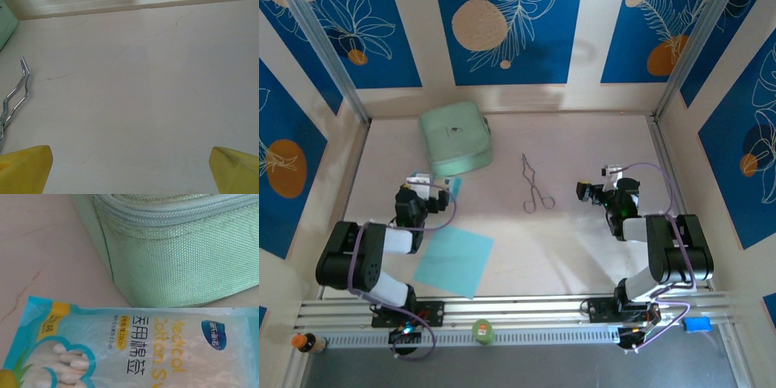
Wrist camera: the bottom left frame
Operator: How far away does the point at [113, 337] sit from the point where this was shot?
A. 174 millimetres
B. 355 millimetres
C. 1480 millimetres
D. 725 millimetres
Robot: A
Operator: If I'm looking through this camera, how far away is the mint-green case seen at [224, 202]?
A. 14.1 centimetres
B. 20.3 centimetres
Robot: A
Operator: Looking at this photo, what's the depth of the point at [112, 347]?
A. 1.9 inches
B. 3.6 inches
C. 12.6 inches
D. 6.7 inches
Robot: D
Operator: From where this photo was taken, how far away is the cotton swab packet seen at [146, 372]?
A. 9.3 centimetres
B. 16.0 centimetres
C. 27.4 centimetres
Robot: B
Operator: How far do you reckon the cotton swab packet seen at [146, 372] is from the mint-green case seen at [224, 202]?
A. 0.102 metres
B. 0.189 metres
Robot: A
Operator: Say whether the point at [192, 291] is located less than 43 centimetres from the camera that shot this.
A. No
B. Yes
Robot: B
